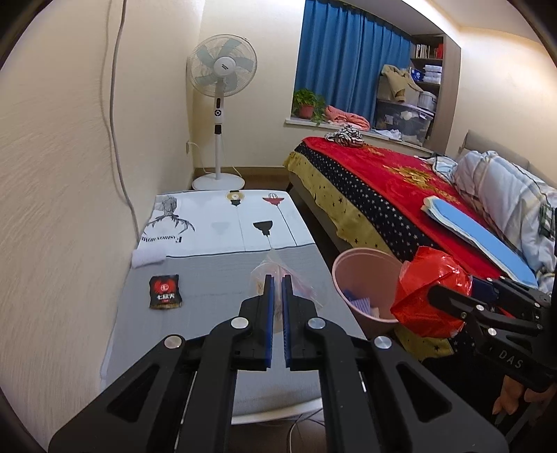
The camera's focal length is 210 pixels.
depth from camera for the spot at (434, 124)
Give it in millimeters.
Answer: 1884 mm
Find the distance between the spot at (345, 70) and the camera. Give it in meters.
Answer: 1.901 m
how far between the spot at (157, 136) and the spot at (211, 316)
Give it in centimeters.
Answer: 64.4 cm
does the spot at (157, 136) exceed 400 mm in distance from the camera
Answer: Yes
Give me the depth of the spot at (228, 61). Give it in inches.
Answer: 36.9 in
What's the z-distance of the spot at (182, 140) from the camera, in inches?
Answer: 43.9 in
